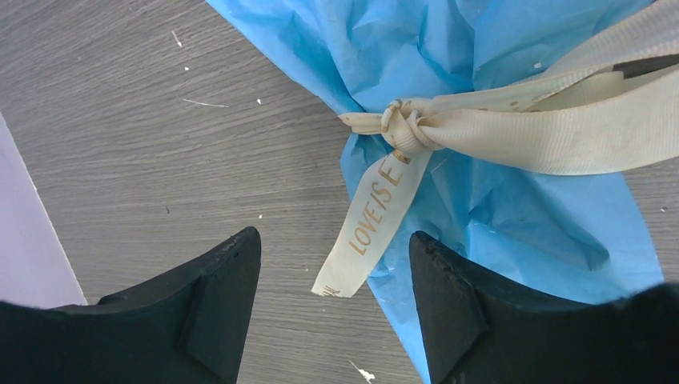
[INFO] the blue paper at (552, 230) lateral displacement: 7 cm right
